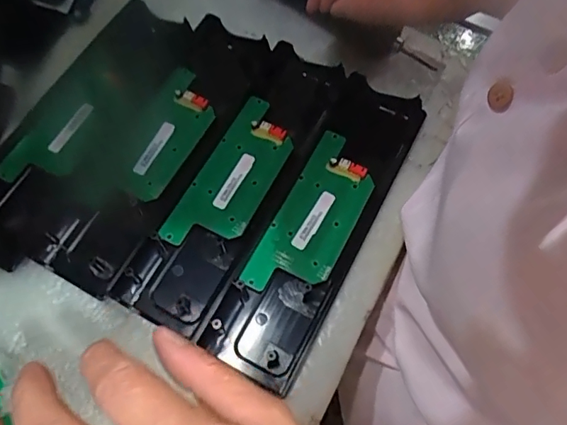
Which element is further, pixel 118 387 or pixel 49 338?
pixel 49 338

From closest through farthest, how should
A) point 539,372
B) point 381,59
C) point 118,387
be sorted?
point 118,387, point 539,372, point 381,59

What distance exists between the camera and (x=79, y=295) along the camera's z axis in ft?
1.113

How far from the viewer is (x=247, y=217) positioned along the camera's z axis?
0.356 metres

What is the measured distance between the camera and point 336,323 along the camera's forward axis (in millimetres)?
337

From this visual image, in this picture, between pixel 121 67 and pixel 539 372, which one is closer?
pixel 539 372

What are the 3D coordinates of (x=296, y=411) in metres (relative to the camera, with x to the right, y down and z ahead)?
(0.008, 0.128, 0.314)

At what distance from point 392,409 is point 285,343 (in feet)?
0.397

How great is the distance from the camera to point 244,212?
357 millimetres

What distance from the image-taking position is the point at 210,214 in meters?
0.357

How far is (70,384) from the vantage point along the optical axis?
31.7 centimetres

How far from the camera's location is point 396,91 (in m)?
0.423

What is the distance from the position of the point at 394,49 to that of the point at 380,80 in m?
0.030

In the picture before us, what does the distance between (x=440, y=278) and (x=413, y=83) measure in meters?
0.252

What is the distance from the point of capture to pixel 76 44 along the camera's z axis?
0.428 m

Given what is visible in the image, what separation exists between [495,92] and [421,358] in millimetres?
181

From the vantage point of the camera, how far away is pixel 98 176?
1.201ft

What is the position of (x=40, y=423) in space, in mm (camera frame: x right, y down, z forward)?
(-74, 64, 146)

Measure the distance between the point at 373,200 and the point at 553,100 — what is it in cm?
18.3

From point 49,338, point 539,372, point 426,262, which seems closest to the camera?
point 539,372

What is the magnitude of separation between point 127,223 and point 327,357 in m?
0.172

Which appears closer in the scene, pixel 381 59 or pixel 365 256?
pixel 365 256

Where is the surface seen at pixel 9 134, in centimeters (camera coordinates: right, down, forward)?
(-21.6, -6.1, 37.8)
